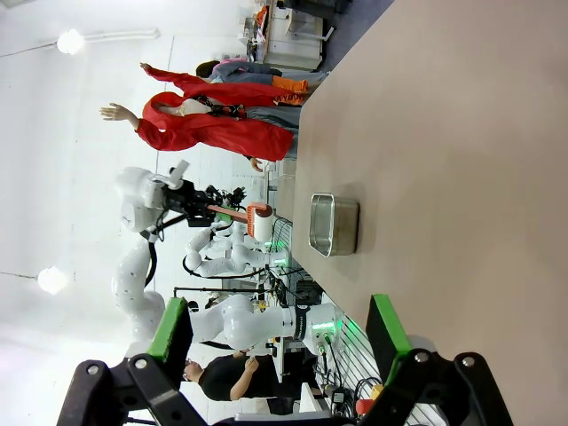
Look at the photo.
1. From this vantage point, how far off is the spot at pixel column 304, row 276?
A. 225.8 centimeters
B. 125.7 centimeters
A
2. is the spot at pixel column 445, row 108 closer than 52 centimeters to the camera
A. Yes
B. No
A
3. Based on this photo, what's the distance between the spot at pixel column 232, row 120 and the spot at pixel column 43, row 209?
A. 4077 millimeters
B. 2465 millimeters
A
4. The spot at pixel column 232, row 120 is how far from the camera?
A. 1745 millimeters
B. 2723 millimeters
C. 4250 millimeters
A
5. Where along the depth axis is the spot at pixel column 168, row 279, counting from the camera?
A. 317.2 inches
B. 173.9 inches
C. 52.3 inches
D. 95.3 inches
B
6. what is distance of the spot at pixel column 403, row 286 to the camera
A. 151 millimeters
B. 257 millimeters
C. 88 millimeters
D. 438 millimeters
D
